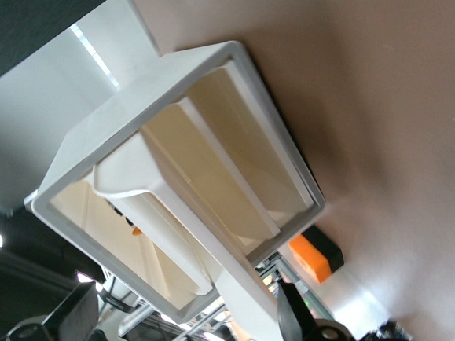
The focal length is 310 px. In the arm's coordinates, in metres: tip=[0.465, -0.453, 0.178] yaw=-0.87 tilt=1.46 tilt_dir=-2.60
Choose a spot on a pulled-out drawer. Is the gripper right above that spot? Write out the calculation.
Pulled-out drawer: at (188, 228)
Spot straight below the gripper: (441, 99)
Error right in the picture ≈ -0.029 m
Error up in the picture ≈ -0.080 m
Picture right, in the arm's axes = (cos(yaw), sin(yaw)) = (cos(-0.87), sin(-0.87)) = (0.645, -0.764)
Picture up, in the arm's axes = (-sin(yaw), cos(yaw)) = (0.764, 0.645)
Move = error right · picture right + error up · picture up = -0.029 · (0.645, -0.764) + (-0.080) · (0.764, 0.645) = (-0.080, -0.029) m
Goal = tip + move = (0.465, -0.453) + (-0.080, -0.029) = (0.385, -0.482) m
Length of the move = √((-0.080)² + (-0.029)²) = 0.085 m
Lined up (within 0.02 m)? 0.085 ≥ 0.02, so no
